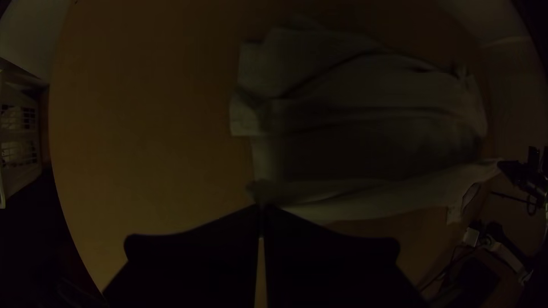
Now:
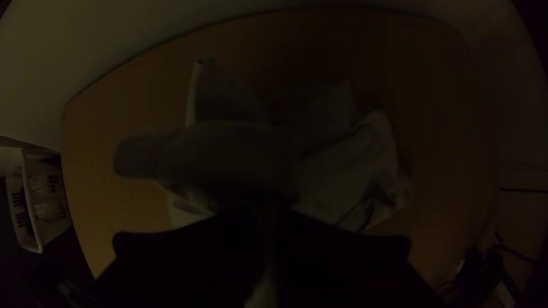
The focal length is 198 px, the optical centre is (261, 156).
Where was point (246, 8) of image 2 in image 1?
out of view
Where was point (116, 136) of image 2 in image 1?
[173, 5]
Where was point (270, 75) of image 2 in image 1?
[370, 3]
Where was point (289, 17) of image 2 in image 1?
out of view
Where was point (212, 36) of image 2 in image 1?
out of view
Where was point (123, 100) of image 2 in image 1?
out of view
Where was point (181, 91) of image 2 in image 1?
out of view
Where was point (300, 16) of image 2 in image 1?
out of view
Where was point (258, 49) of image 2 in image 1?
out of view
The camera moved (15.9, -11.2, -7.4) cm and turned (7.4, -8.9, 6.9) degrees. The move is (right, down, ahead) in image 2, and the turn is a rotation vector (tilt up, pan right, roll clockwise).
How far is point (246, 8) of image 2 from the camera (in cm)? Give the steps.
Match in image 1: out of view, so can't triangulate
Depth: about 28.0 cm
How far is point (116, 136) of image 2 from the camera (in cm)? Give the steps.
Match in image 1: (173, 5)
Lens distortion: too large to triangulate
Depth: about 28.1 cm
